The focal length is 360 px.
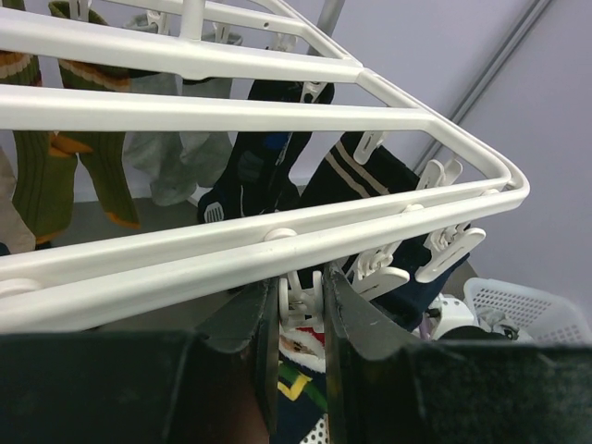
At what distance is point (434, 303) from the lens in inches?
18.02

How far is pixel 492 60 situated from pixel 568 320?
0.558m

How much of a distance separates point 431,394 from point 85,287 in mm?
79

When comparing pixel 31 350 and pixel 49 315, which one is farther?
pixel 49 315

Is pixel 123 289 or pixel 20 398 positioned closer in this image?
pixel 20 398

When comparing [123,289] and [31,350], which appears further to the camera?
[123,289]

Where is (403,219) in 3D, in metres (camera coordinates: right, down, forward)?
(0.042, -0.001, 0.146)

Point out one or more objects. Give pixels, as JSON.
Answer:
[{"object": "white clip", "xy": [295, 296]}]

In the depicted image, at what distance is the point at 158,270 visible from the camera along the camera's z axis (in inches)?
3.68

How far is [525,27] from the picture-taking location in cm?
71.4

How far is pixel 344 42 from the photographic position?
0.629 m

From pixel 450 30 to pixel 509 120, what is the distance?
0.243 m

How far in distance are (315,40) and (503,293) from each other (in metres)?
0.608

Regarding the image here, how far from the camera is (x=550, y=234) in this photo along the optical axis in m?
0.729

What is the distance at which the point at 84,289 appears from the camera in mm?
81

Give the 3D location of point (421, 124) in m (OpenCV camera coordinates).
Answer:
(0.086, -0.070, 0.256)

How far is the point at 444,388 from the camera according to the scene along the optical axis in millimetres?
32

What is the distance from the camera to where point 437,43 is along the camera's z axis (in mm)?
700
